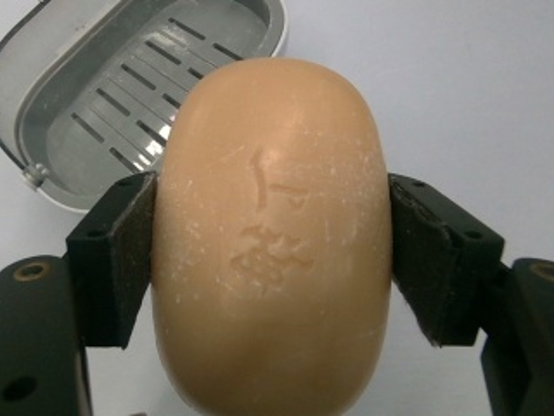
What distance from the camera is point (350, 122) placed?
0.292 feet

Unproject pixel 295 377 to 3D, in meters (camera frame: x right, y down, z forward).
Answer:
(0.003, 0.034, 0.075)

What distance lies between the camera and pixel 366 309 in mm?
82

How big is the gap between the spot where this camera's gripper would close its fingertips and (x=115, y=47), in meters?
0.120

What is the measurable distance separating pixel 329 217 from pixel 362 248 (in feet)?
0.035

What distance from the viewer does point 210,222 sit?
0.076 metres

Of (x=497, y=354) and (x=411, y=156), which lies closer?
(x=497, y=354)

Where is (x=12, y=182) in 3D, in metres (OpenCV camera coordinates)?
(-0.139, -0.013, 0.186)

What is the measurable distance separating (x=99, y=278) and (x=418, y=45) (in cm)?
20.6

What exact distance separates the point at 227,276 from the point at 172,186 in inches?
1.00

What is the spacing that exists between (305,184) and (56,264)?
52mm

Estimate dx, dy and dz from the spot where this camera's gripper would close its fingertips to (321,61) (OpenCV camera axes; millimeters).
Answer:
(28, -75, 98)

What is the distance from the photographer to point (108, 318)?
0.072 metres

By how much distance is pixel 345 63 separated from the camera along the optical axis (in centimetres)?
20.6

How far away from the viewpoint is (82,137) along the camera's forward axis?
6.21 inches

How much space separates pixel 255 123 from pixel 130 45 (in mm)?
125

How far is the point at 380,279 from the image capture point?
8.7cm

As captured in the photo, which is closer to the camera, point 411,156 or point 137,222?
point 137,222

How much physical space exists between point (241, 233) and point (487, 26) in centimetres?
21.2

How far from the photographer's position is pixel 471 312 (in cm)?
7.7

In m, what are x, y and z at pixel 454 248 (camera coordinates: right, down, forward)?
(0.034, 0.008, 0.075)

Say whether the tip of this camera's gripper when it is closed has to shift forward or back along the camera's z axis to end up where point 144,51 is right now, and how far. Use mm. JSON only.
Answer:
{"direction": "forward", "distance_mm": 63}

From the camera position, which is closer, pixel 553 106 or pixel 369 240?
pixel 369 240

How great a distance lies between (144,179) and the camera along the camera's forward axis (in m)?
0.092

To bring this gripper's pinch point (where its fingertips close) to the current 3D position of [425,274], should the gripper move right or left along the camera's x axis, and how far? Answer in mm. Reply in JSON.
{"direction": "right", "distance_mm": 36}

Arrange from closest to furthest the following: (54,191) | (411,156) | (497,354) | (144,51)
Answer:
(497,354) < (54,191) < (144,51) < (411,156)

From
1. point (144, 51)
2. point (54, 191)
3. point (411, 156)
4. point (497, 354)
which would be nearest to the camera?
point (497, 354)
